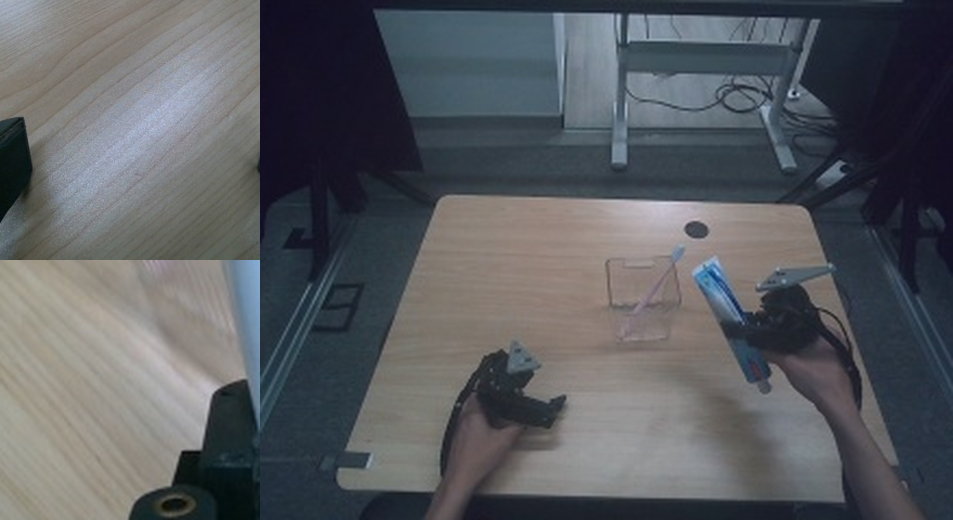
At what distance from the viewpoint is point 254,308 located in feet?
0.24

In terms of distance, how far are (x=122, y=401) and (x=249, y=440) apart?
184 mm

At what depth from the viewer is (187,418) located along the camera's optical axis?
0.25 meters

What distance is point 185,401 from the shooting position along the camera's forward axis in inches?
9.83

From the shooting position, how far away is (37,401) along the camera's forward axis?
0.909ft

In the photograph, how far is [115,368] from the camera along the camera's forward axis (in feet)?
0.89

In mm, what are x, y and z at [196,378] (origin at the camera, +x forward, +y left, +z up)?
(253, -33, 6)

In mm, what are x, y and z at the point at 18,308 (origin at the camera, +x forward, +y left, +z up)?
(309, 58, 45)

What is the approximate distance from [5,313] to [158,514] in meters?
0.26

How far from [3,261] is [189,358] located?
135 millimetres

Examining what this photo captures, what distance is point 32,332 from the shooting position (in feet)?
0.98

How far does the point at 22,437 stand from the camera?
0.27 metres

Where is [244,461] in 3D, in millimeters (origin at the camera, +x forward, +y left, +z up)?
(72, -16, -10)

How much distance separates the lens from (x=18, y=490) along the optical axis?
25.8 cm

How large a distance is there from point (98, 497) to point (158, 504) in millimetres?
176

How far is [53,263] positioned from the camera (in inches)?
12.46

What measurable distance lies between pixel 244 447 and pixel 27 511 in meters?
0.19
